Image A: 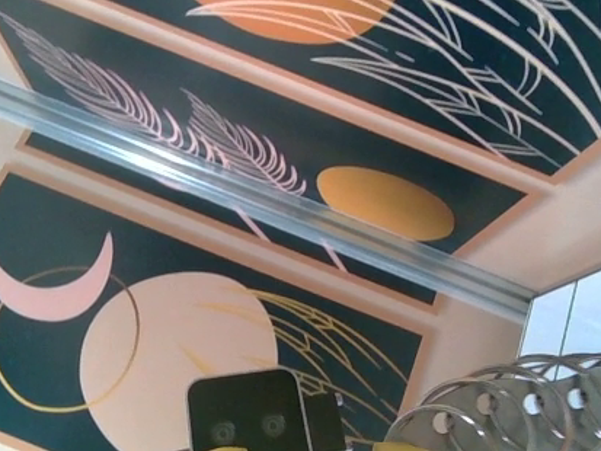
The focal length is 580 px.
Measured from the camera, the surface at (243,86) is 594 millimeters away.
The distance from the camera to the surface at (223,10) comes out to 500 millimeters.
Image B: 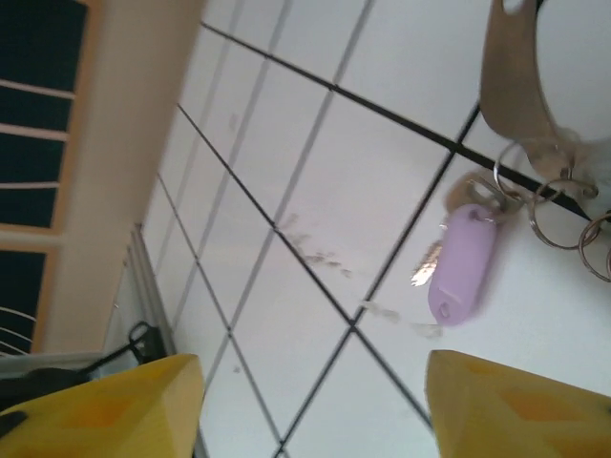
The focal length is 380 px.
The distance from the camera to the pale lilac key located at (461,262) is 151 millimeters.
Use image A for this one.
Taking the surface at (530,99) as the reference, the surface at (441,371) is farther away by 302 millimeters.
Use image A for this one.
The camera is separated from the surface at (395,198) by 693 millimeters.
